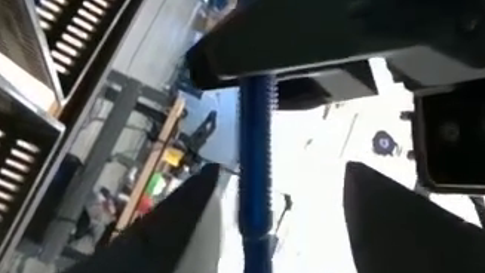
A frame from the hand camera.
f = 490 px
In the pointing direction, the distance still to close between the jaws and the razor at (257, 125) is 0.017m.
